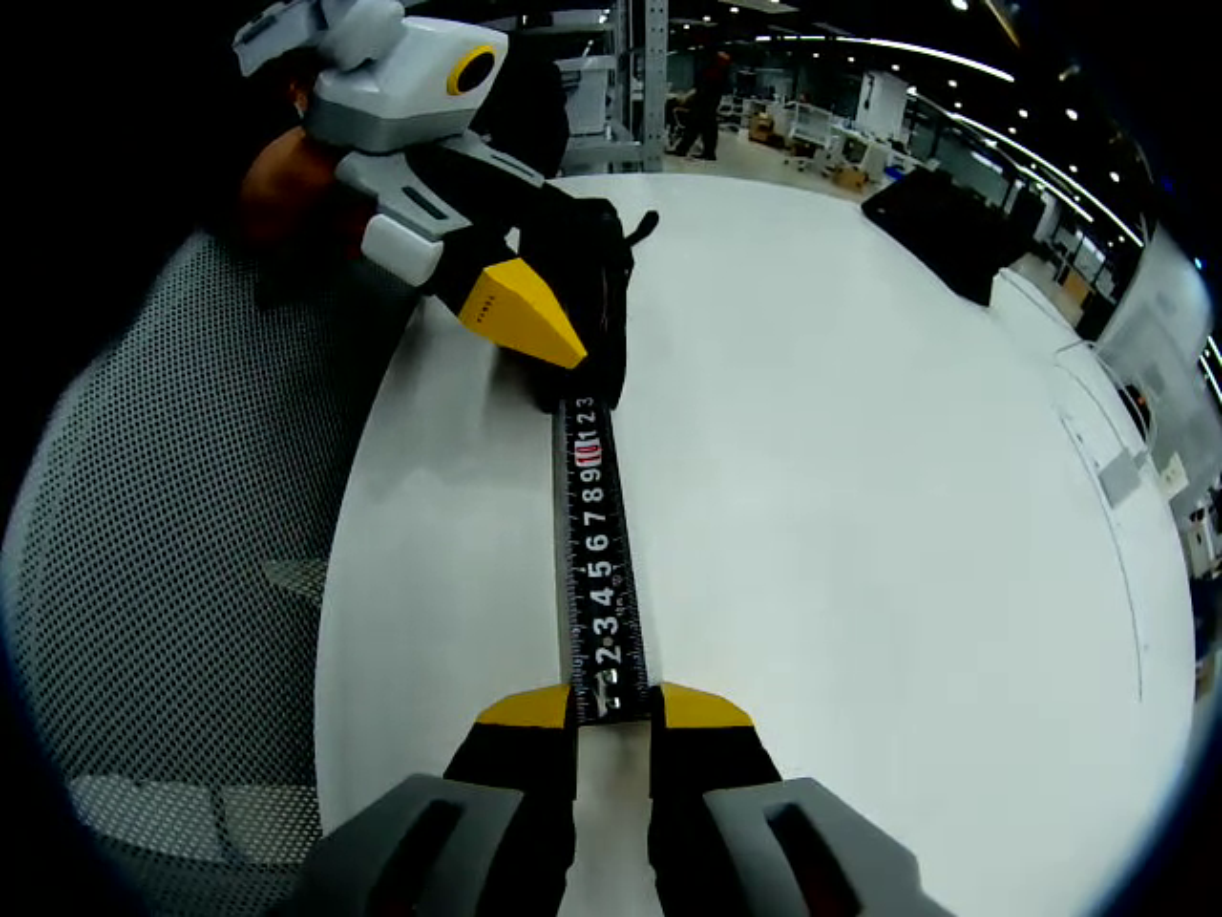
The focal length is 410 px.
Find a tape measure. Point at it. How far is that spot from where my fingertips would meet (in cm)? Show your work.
Where the fingertips would meet: at (626, 667), depth ≈ 12.5 cm
Tape measure: at (608, 673), depth ≈ 10.6 cm
Forward = object depth − fingertip depth = 10.6 − 12.5 = -1.9 cm
Right of the fingertips ≈ -0.6 cm
Down from the fingertips ≈ -0.8 cm
Distance = √(forward² + right² + down²) = √((-1.9)² + (-0.6)² + (-0.8)²) = 2.1 cm
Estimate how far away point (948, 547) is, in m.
0.141
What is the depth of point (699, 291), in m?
0.226
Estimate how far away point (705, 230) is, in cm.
27.4
